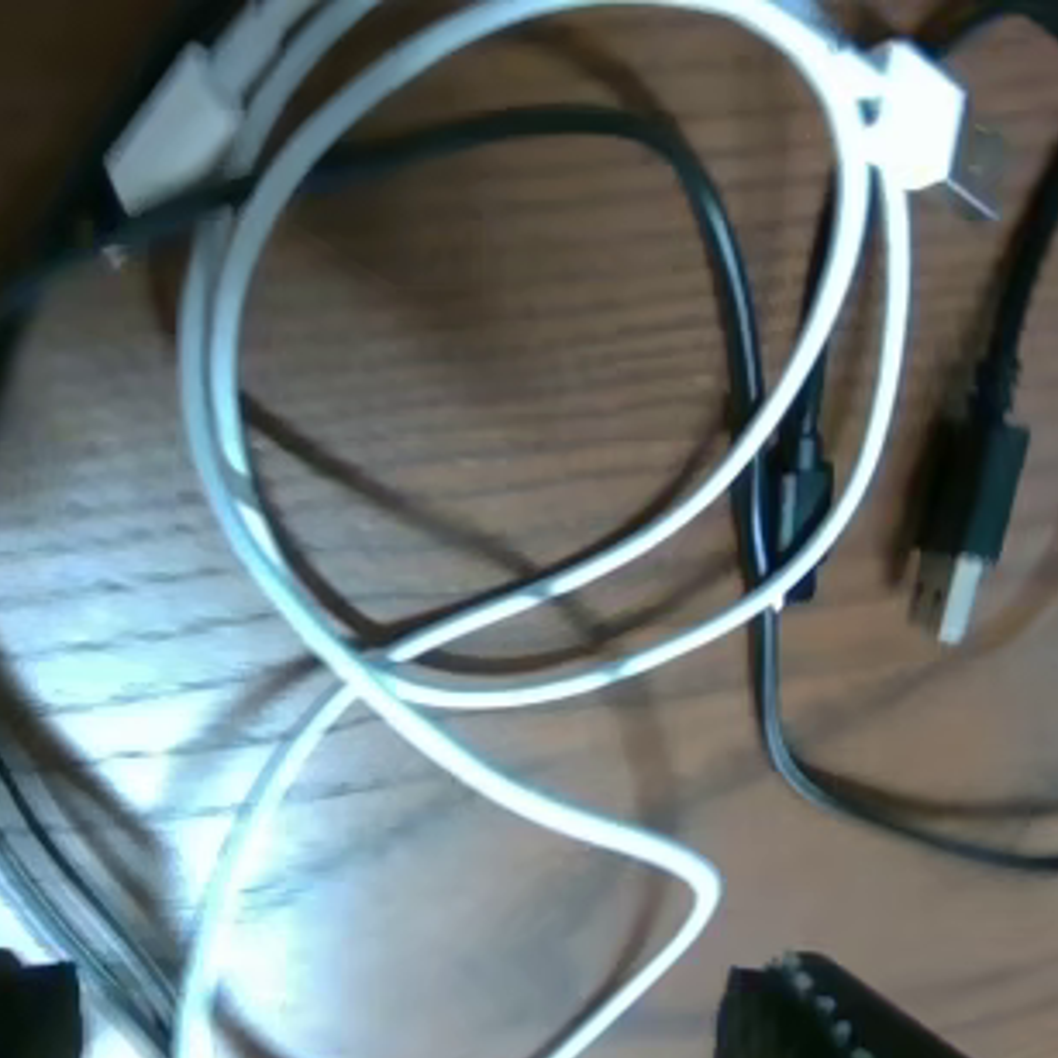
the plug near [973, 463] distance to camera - 6.8 in
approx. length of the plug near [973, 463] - 1.4 in
